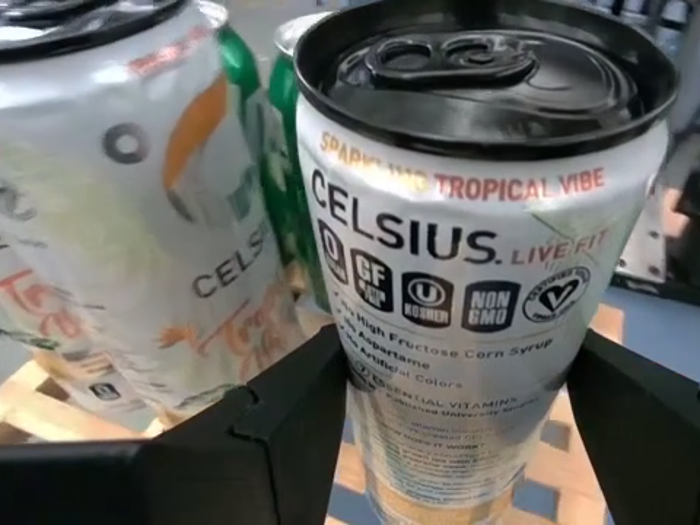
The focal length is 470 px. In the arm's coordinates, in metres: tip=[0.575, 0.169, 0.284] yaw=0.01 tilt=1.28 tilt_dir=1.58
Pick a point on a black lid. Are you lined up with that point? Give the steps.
Black lid: pixel (495, 79)
Going straight down, the gripper lands at: (457, 348)
Gap right in the image ≈ 0.003 m
Gap up in the image ≈ 0.000 m
Image right, in the arm's axes = (cos(yaw), sin(yaw)) = (cos(0.01), sin(0.01)) = (1.000, 0.010)
Image up, in the arm's axes = (-sin(yaw), cos(yaw)) = (-0.010, 1.000)
Move = gap right · image right + gap up · image up = 0.003 · (1.000, 0.010) + 0.000 · (-0.010, 1.000) = (0.003, 0.000) m
New position = tip + move = (0.575, 0.169) + (0.003, 0.000) = (0.578, 0.169) m
Length of the move = √(0.003² + 0.000²) = 0.003 m
Lined up (within 0.02 m)? 0.003 < 0.02, so yes
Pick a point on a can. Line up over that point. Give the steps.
Can: pixel (96, 152)
Going straight down, the gripper lands at: (457, 348)
Gap right in the image ≈ -0.069 m
Gap up in the image ≈ 0.006 m
Image right, in the arm's axes = (cos(yaw), sin(yaw)) = (cos(0.01), sin(0.01)) = (1.000, 0.010)
Image up, in the arm's axes = (-sin(yaw), cos(yaw)) = (-0.010, 1.000)
Move = gap right · image right + gap up · image up = -0.069 · (1.000, 0.010) + 0.006 · (-0.010, 1.000) = (-0.069, 0.005) m
New position = tip + move = (0.575, 0.169) + (-0.069, 0.005) = (0.506, 0.174) m
Length of the move = √((-0.069)² + 0.005²) = 0.069 m
Lined up before the move (within 0.02 m)? 0.069 ≥ 0.02, so no
